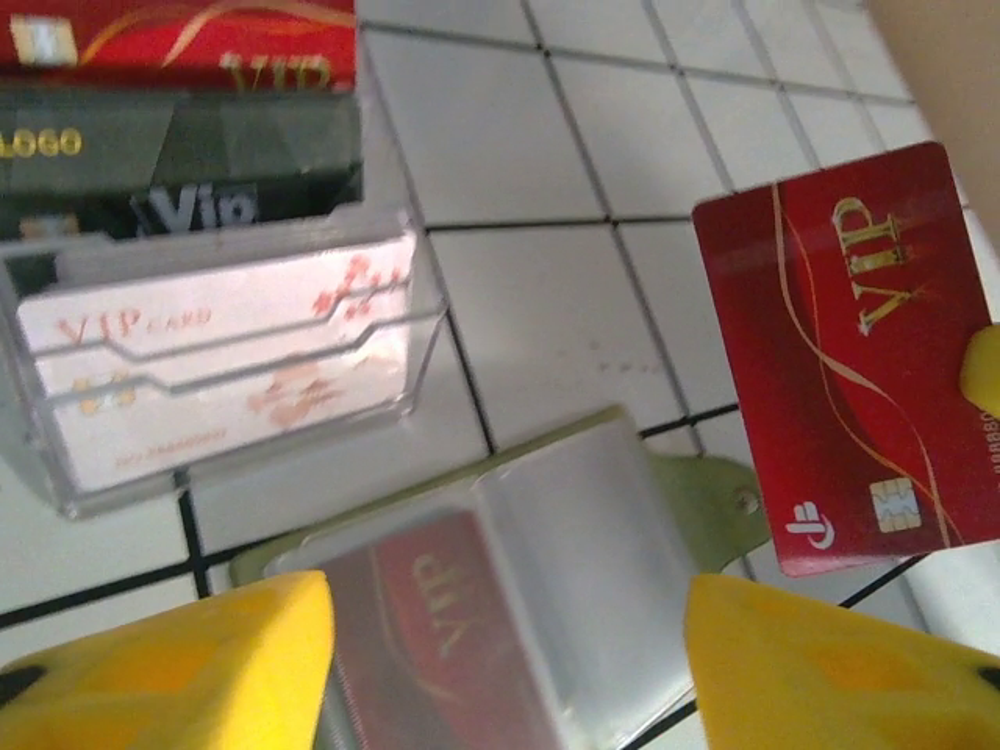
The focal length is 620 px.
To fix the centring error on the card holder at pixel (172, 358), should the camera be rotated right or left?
left
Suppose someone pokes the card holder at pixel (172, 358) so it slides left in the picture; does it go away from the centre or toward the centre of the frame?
away from the centre
